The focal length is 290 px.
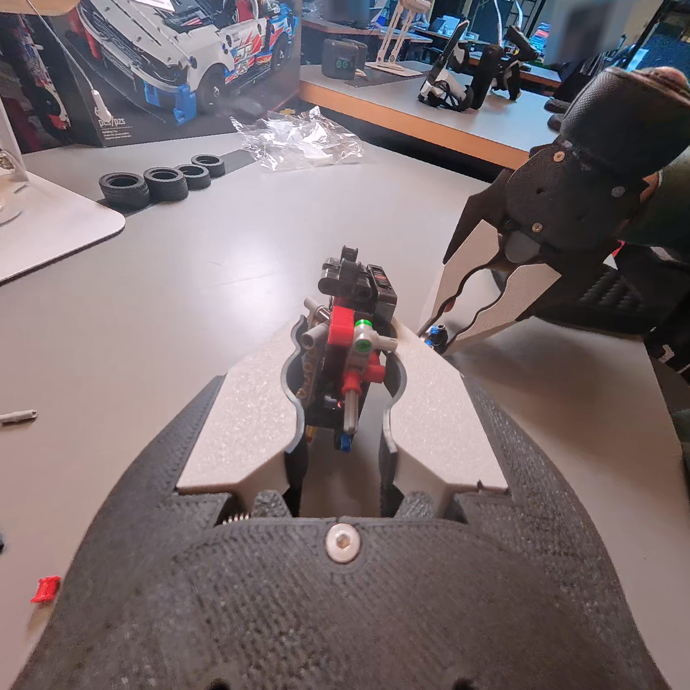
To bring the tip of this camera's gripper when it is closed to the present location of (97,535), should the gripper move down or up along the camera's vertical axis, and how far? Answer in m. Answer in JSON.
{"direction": "down", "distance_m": 0.050}

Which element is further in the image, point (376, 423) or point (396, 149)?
point (396, 149)

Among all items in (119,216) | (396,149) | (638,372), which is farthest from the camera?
(396,149)

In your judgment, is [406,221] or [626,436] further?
[406,221]

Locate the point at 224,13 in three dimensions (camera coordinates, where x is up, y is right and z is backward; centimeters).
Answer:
(48.4, -17.6, -42.2)

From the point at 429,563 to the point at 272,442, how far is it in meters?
0.042

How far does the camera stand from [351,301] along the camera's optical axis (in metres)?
0.122

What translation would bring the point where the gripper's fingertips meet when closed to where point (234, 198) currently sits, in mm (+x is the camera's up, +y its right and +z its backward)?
(176, -144, -224)

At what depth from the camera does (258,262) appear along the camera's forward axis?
0.986 feet

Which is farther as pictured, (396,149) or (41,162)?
(396,149)

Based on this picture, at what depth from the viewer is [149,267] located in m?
0.269

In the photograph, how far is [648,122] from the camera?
0.109m

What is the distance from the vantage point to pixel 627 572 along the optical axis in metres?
0.170

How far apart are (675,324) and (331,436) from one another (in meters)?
0.944

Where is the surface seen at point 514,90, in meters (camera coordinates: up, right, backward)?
(0.872, 0.580, -0.990)

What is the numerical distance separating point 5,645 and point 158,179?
1.265ft

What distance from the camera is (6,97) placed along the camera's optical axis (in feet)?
1.169

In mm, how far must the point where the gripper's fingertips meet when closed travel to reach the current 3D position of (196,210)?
299

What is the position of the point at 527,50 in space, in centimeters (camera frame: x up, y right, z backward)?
(94.8, 58.6, -93.1)

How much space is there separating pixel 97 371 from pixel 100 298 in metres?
0.076

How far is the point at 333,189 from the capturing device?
0.445 m

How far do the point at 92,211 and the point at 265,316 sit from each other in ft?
0.761

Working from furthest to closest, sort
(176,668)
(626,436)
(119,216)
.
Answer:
(119,216)
(626,436)
(176,668)

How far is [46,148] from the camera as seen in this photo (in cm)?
40.0

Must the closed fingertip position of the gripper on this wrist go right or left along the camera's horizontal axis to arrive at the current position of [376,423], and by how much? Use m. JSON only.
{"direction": "right", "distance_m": 0.022}

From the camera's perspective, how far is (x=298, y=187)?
431 millimetres

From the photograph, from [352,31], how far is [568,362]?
139.53 inches
